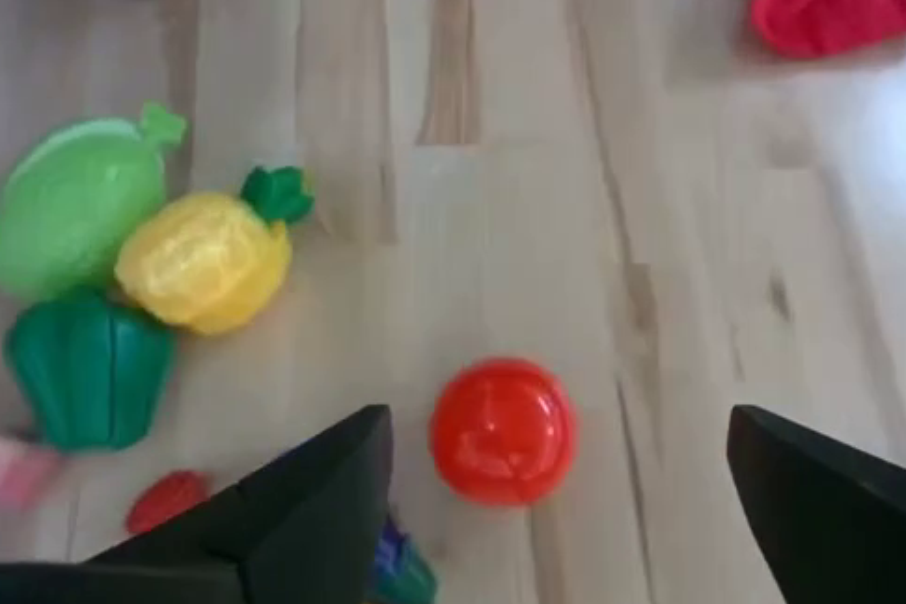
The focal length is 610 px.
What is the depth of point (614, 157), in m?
0.291
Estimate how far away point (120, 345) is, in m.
0.201
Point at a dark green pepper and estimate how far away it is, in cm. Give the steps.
Position in the image: (88, 368)
Endpoints: (66, 294), (133, 442)
Span in pixels = sqrt((133 - 66)^2 + (442 - 294)^2) = 162 px
Actual span ≈ 5.4 cm
Distance = focal length * actual span / span in pixels = 610 * 5.4 / 162 = 20.3 cm
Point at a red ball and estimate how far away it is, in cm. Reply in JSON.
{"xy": [500, 429], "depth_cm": 20.8}
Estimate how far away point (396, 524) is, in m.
0.231
